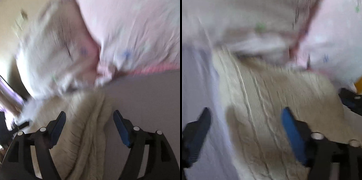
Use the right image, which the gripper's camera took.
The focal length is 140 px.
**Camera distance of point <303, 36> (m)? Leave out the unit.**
0.371

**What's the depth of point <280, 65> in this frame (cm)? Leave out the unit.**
32.0

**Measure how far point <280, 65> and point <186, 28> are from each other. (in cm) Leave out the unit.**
21.7

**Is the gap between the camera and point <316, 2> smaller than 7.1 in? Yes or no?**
No.

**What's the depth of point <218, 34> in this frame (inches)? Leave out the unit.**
8.3

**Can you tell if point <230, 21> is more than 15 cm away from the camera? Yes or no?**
Yes.

